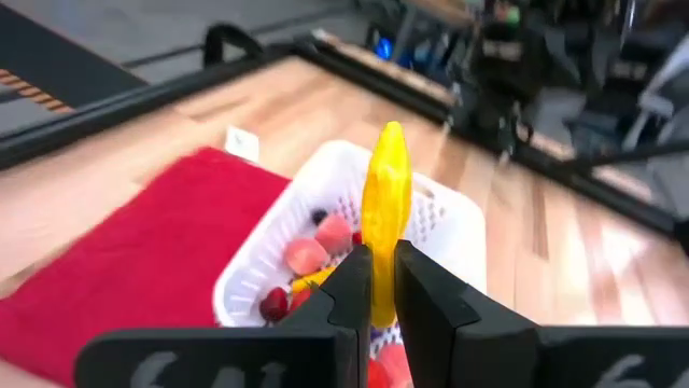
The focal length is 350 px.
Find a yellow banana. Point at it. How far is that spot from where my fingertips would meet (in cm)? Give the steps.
Where the fingertips would meet: pixel (380, 258), depth ≈ 11.0 cm
Yellow banana: pixel (387, 205), depth ≈ 10.2 cm
Ahead = object depth - fingertip depth = 10.2 - 11.0 = -0.8 cm
Right of the fingertips ≈ 0.1 cm
Down from the fingertips ≈ -1.7 cm
Total distance = sqrt(ahead^2 + right^2 + down^2) = sqrt((-0.8)^2 + 0.1^2 + (-1.7)^2) = 1.9 cm
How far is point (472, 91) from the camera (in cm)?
68.1
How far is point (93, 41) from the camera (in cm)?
218.4
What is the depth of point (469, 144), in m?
0.634
